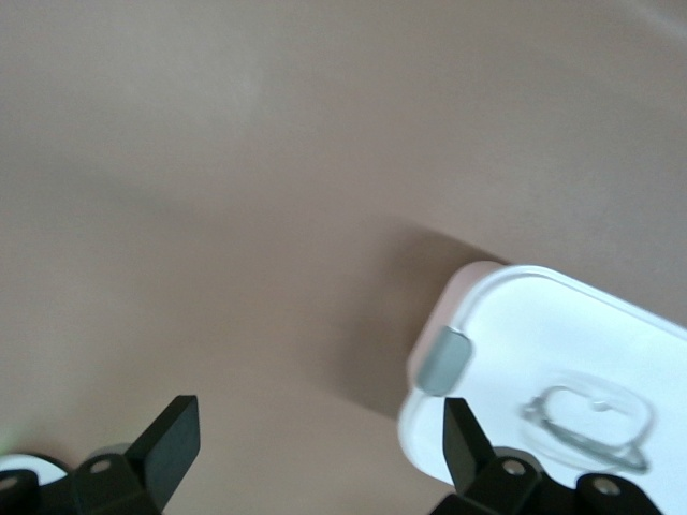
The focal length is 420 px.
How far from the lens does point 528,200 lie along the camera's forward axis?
1.660ft

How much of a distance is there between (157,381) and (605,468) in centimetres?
54.1

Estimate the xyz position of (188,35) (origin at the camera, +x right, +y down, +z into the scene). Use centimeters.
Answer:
(-18.0, -25.7, 46.8)

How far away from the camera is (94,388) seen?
567 mm

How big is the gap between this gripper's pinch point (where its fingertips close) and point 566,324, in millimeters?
300

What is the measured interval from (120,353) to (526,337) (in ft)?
1.651

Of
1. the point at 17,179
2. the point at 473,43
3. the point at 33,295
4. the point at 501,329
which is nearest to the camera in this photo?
the point at 501,329

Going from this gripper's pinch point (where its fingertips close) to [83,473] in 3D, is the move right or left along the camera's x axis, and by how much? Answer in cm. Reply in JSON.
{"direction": "left", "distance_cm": 5.5}

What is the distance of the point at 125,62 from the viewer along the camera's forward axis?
1.558 ft

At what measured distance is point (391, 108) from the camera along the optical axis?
48.4 centimetres

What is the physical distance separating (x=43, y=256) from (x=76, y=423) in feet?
0.786

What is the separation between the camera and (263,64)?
474mm

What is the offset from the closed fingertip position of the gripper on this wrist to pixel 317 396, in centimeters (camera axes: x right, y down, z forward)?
(-3.0, 12.1, 40.3)

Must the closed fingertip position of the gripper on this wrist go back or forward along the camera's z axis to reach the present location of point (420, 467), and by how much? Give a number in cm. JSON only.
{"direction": "forward", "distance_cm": 25.1}

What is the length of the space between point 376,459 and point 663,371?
371 mm

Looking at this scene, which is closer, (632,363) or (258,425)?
(632,363)

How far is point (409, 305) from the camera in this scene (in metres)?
0.538

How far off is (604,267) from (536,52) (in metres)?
0.275

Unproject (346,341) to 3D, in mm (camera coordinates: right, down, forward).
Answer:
(-1, 105, 549)

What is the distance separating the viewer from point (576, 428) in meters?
0.404

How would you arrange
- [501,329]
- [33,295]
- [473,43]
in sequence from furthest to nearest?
[33,295] > [473,43] > [501,329]

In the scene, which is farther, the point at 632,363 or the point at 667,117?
the point at 667,117

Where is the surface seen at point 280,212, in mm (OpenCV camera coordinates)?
(-81, -60, 512)

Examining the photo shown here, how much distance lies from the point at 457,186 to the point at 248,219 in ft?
0.849

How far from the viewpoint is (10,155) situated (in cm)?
49.9

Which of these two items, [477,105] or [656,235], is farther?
[656,235]

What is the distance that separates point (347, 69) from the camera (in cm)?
47.5
